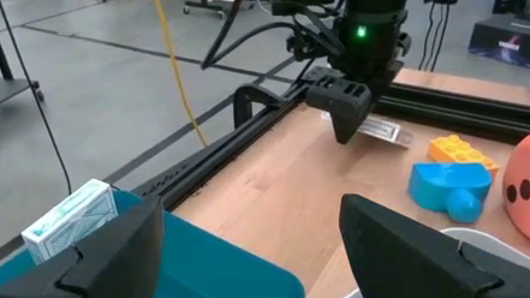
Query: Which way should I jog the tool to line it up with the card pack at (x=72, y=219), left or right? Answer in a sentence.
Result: Relative to the end effector, the card pack at (x=72, y=219) falls on the left.
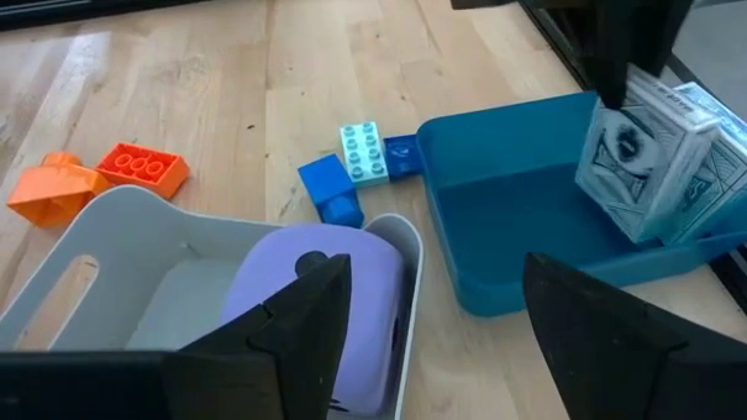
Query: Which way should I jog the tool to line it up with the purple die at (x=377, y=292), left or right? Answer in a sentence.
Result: Relative to the end effector, the purple die at (x=377, y=292) falls on the left.
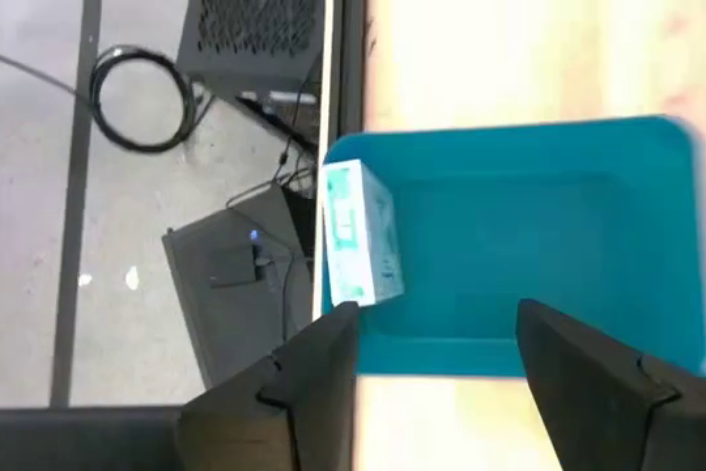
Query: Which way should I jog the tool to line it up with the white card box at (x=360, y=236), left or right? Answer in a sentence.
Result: Relative to the end effector, the white card box at (x=360, y=236) falls on the left.
